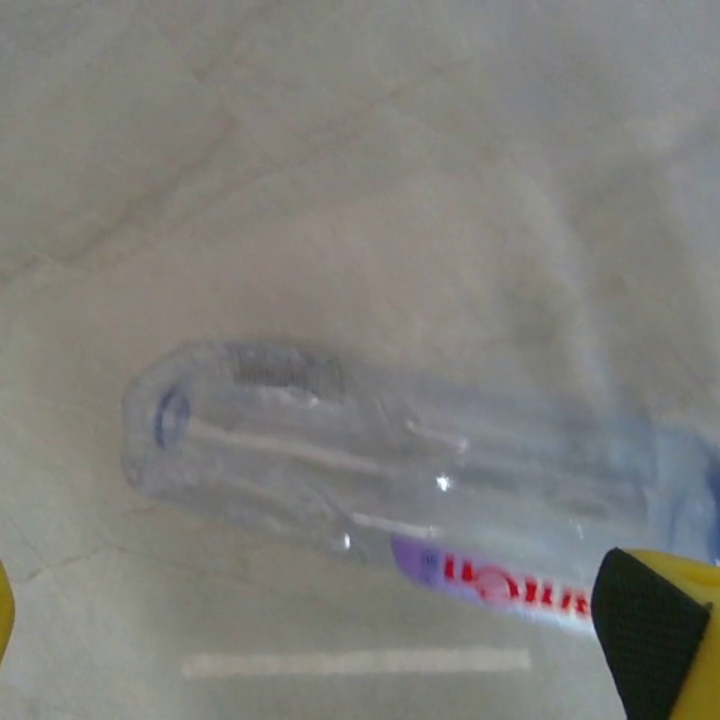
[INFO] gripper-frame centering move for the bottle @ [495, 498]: 0.063 metres to the right, then 0.050 metres down
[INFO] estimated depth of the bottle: 0.188 metres
